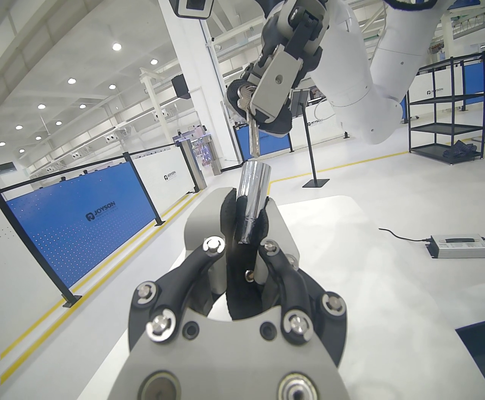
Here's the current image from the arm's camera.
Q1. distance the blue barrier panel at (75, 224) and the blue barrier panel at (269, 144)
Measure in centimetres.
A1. That's roughly 468.6 cm.

